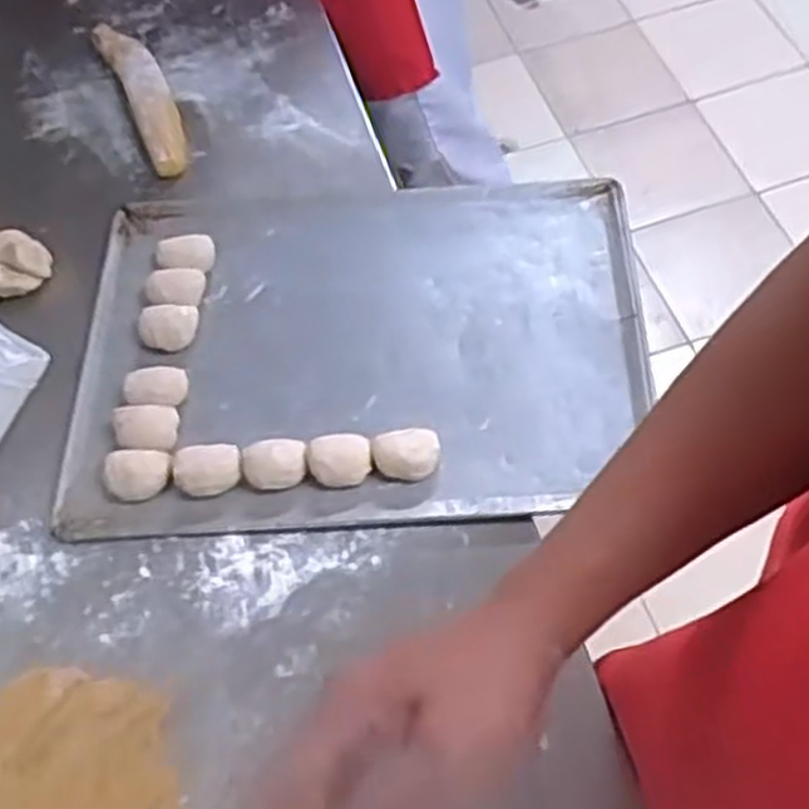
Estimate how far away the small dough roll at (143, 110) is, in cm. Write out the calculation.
Edges: (103, 23), (177, 178)
Real span ≈ 17.2 cm
Apparent span = √((177 - 103)² + (178 - 23)²) = 172 px
Focal length ≈ 960 px
Depth = focal length · real span / apparent span = 960 · 17.2 / 172 = 96.0 cm
